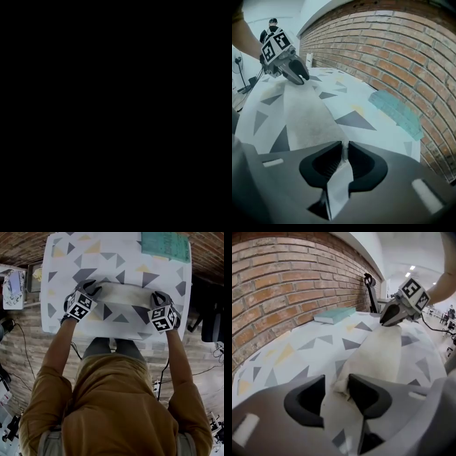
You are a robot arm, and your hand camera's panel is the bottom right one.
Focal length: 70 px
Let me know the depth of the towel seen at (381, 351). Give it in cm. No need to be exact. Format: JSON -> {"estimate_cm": 16}
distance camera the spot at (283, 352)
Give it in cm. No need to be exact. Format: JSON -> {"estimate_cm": 18}
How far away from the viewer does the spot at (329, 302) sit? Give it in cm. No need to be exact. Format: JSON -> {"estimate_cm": 45}
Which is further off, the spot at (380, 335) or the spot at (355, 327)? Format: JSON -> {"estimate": "spot at (355, 327)"}
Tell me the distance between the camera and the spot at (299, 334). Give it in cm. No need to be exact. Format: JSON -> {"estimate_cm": 26}
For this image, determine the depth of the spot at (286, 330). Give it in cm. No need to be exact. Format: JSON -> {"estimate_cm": 28}
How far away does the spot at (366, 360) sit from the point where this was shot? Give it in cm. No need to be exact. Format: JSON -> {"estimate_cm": 14}
